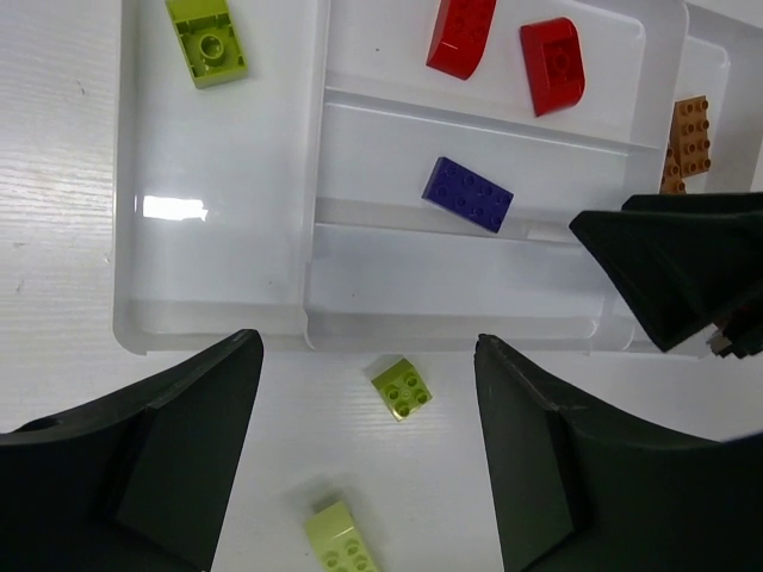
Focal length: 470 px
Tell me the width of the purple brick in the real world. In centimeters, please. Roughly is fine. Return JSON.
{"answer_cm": 3}
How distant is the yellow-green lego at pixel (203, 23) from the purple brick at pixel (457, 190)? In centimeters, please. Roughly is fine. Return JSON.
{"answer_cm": 19}
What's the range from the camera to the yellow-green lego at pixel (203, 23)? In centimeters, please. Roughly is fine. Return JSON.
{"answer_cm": 26}
